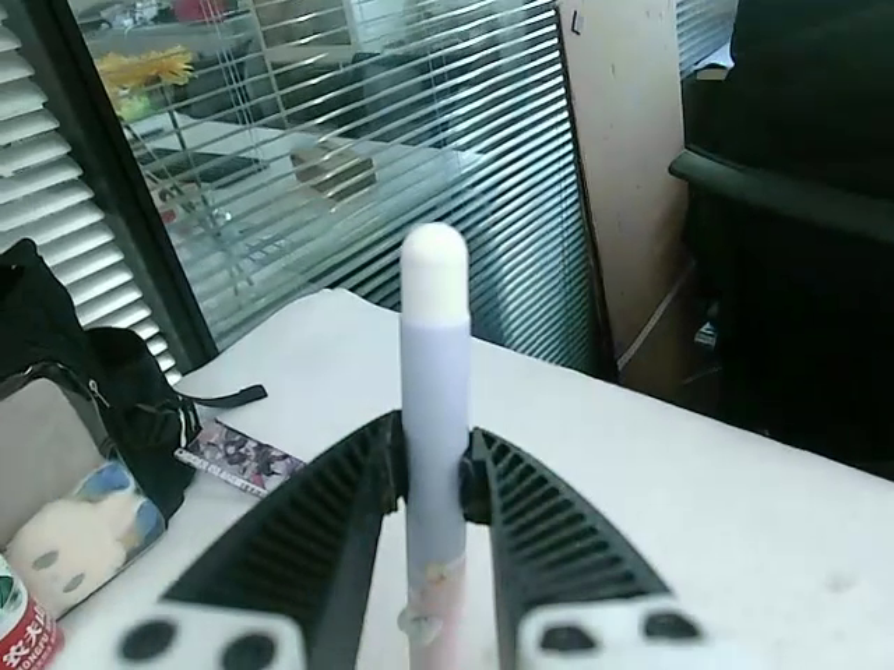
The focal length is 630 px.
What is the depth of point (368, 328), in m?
0.699
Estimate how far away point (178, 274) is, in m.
0.679
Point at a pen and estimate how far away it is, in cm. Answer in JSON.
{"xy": [432, 365], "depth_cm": 12.7}
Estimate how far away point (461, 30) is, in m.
0.979
